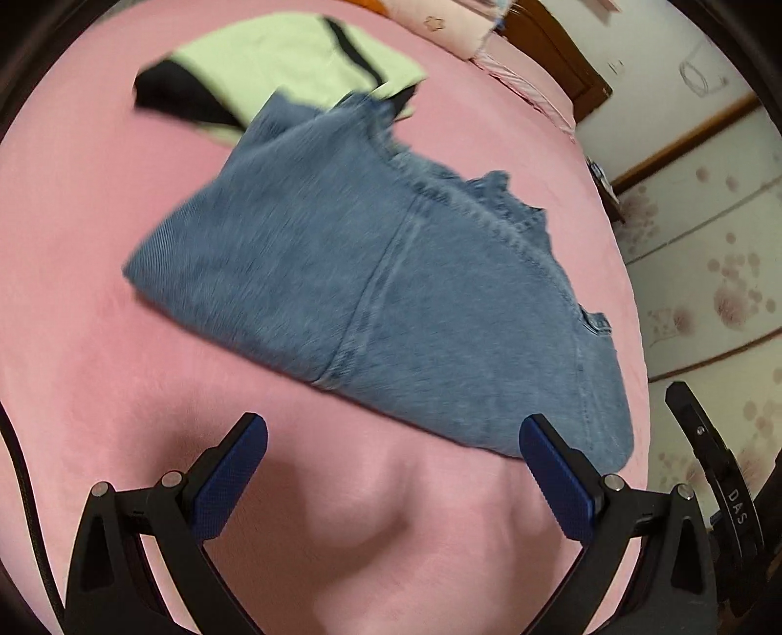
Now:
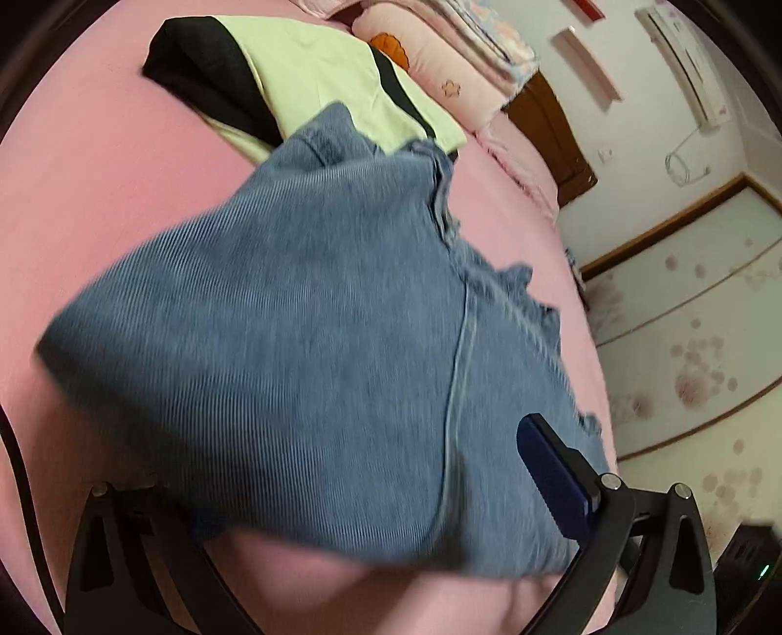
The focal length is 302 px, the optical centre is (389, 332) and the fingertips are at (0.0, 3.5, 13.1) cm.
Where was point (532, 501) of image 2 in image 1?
[489, 370]
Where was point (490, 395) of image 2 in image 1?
[435, 275]
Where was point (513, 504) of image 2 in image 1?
[461, 368]
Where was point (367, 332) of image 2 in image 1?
[308, 233]
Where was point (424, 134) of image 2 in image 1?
[370, 83]
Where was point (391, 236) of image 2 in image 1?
[331, 170]
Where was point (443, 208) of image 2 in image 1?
[386, 140]
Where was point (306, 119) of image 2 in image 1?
[260, 107]
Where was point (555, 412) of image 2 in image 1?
[534, 300]
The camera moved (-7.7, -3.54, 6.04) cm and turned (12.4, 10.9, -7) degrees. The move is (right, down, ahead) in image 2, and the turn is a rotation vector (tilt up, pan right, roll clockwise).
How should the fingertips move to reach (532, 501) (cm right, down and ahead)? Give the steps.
In image 1: (489, 370)
Lens distortion: too large to triangulate
Estimated depth ≈ 17.5 cm
Right of the camera ≈ 10.3 cm
Down from the camera ≈ 12.3 cm
From the fingertips = (right, down, depth) − fingertips = (10.3, 12.3, 17.5) − (0.0, 3.5, 13.1) = (10.3, 8.8, 4.4) cm
Would the fingertips close on that exact spot? no
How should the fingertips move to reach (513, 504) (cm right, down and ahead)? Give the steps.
In image 1: (461, 368)
Lens distortion: too large to triangulate
Estimated depth ≈ 16.0 cm
Right of the camera ≈ 8.1 cm
Down from the camera ≈ 11.2 cm
From the fingertips = (right, down, depth) − fingertips = (8.1, 11.2, 16.0) − (0.0, 3.5, 13.1) = (8.1, 7.7, 2.9) cm
Would the fingertips close on that exact spot? no
